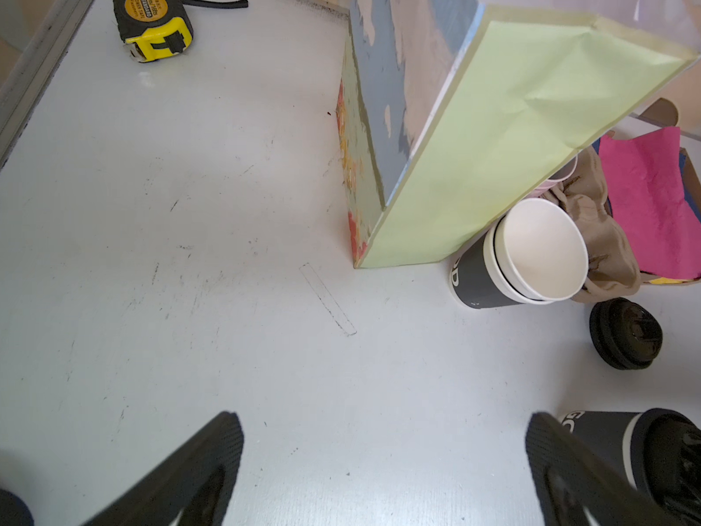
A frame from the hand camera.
[request] If the camera were rotated 180 degrees about its viewing axis, would the cup appear to the right of the gripper?
[reply] no
[request] Tearing strips off a print of this image starting at its top, which of the tape measure or the cup is torn away first?
[reply] the tape measure
[request] Dragging a cursor across the photo from the right edge to the left edge, which would it pass first, the tape measure or the cup?
[reply] the cup
[request] When the tape measure is dragged toward the photo's centre, which side of it trails, left or right?
[reply] left
[request] If pixel rows were numbered from the bottom of the photo upward, which of the cup or the tape measure would sit on a higher-numbered row?
[reply] the tape measure
